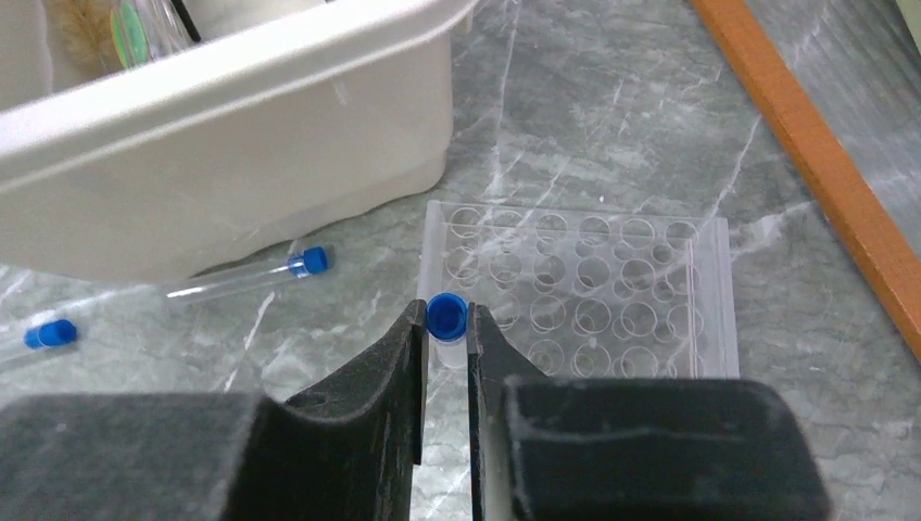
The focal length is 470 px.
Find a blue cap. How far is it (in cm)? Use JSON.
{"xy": [445, 312], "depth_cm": 14.1}
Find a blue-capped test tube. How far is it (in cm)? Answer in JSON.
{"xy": [49, 335], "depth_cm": 23.1}
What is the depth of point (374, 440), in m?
0.06
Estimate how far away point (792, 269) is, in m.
0.23
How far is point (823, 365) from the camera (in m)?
0.22
